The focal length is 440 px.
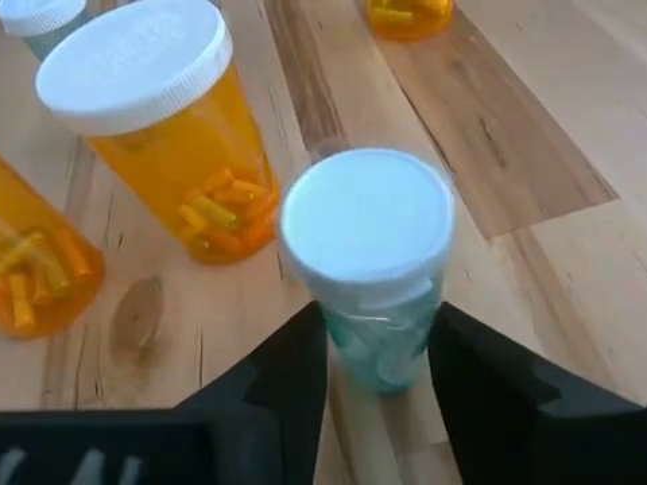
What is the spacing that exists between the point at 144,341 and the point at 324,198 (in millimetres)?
93

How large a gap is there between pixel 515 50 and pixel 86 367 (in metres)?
0.198

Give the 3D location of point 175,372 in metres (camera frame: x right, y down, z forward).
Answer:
(-0.042, 0.037, 0.128)

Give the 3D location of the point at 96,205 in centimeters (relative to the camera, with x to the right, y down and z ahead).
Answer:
(-8.9, -1.5, 17.7)

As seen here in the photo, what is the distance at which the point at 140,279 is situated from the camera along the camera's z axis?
0.150 m

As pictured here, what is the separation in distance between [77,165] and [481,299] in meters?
0.175

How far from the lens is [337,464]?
10.5 cm

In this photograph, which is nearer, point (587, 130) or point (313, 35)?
point (587, 130)

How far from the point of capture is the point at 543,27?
185 millimetres

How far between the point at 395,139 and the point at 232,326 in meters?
0.090

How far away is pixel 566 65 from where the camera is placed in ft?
0.553

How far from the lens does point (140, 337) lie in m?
0.137

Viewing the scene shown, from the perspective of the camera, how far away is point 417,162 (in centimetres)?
7.1

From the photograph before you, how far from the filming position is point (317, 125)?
6.99 inches

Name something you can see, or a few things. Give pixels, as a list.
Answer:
- small clear bottle (372, 270)

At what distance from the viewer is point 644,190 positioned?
0.426 feet

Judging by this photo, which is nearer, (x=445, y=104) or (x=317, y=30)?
(x=445, y=104)

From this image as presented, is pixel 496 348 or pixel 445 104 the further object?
pixel 445 104
